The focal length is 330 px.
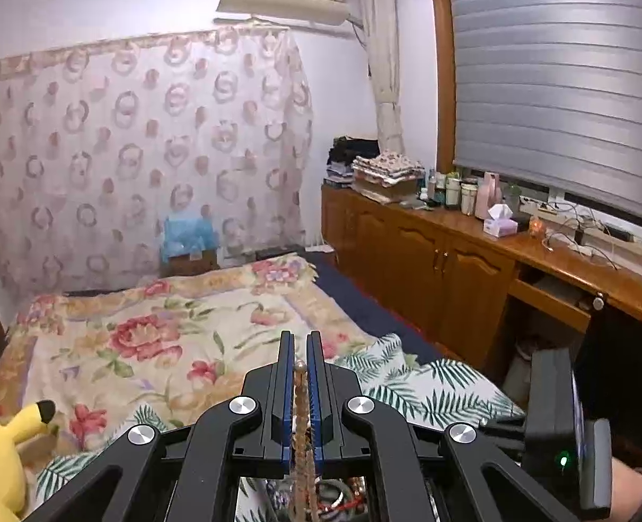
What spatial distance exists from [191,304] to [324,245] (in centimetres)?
136.8

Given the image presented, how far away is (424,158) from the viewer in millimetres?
1974

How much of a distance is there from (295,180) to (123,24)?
1598 millimetres

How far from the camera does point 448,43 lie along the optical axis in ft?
5.115

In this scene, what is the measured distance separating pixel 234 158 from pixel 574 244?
1.981m

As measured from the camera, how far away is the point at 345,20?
6.414 ft

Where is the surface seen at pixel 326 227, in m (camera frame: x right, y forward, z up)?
(0.044, 2.402, 0.248)

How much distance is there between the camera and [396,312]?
1859 mm

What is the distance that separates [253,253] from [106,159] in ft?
3.785

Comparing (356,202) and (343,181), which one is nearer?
(356,202)

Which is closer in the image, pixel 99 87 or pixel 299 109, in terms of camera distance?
pixel 99 87

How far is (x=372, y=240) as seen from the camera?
1.947m

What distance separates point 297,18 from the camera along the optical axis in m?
1.786

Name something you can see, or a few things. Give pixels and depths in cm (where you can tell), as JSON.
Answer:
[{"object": "black jewelry box", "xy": [332, 509], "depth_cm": 26.4}, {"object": "long pearl necklace", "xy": [301, 455]}]

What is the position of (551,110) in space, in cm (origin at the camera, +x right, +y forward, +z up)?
(117.1, 120.4, 74.7)

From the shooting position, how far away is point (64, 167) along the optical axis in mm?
1423

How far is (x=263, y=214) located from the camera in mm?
2167

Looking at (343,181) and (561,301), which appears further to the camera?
(343,181)
